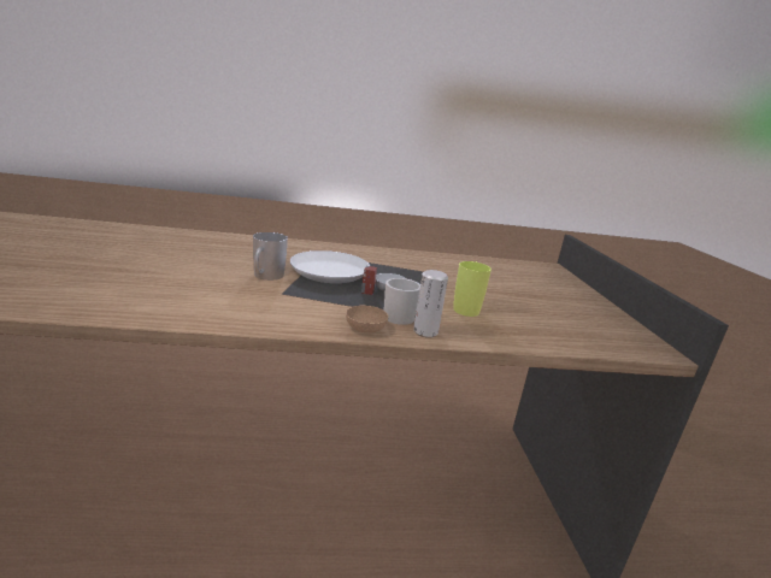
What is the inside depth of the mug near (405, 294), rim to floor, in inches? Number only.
3.0

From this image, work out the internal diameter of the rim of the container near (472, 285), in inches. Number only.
2.8

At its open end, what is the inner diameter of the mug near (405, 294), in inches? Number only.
2.7

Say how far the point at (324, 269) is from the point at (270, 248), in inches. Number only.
7.3

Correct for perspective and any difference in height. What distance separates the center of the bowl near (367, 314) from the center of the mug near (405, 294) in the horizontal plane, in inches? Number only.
4.0

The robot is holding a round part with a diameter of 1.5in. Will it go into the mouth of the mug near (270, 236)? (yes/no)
Yes.

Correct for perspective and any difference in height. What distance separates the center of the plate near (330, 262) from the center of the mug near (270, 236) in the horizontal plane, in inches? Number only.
6.4

